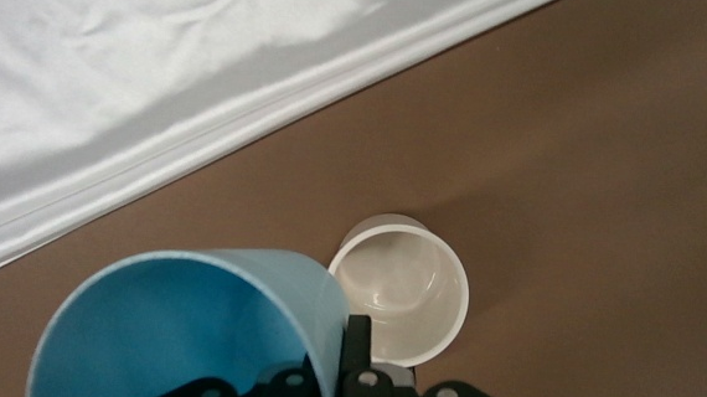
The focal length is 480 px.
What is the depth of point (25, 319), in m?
0.393
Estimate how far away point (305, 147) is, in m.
0.388
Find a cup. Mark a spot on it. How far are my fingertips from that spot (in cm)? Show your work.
Where the fingertips would meet: pixel (343, 357), depth ≈ 16.4 cm
Cup: pixel (164, 319), depth ≈ 17.3 cm
Ahead = object depth − fingertip depth = 17.3 − 16.4 = 0.9 cm
Right of the fingertips ≈ -6.5 cm
Down from the fingertips ≈ -1.0 cm
Distance = √(ahead² + right² + down²) = √(0.9² + (-6.5)² + (-1.0)²) = 6.6 cm
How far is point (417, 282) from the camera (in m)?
0.394
